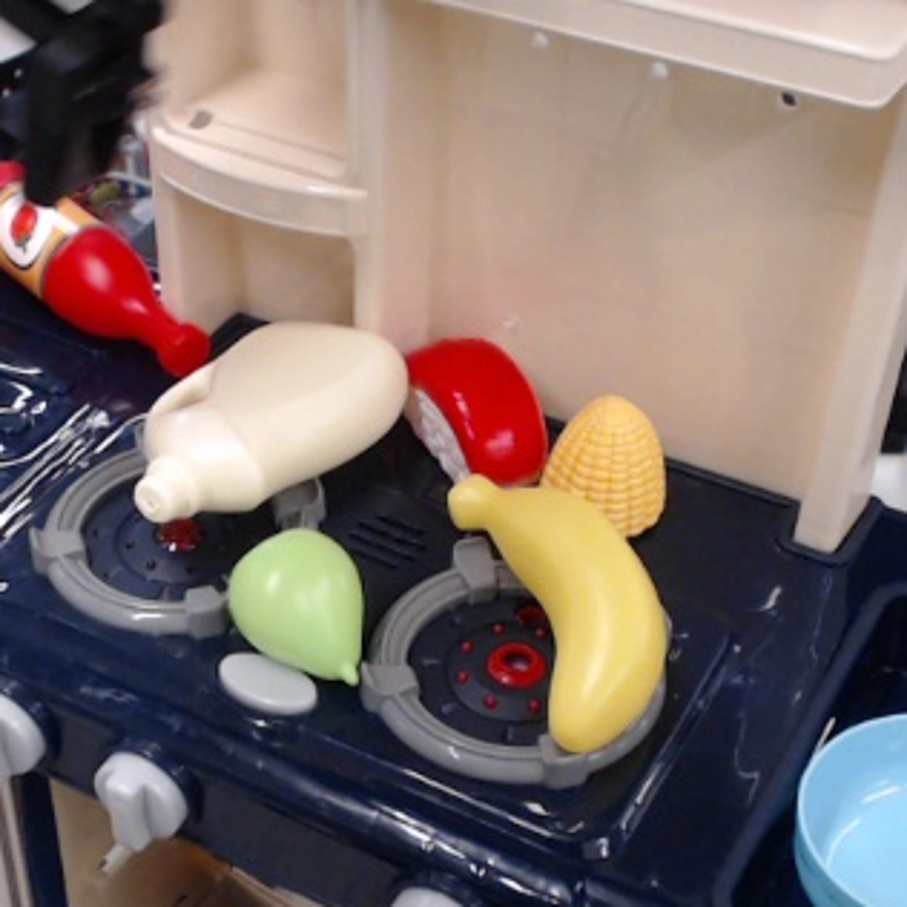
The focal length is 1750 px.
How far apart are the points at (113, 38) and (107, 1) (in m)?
0.014
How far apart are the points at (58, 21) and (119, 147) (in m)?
0.039
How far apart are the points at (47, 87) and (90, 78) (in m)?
0.011
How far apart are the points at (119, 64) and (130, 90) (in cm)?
0.7
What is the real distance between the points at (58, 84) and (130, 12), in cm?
2.7
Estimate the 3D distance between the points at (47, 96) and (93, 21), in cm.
2.1
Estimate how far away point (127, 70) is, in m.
0.413
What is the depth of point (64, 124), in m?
0.422
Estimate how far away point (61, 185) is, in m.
0.442
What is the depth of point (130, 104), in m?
0.416
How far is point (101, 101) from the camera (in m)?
0.425
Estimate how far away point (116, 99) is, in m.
0.418
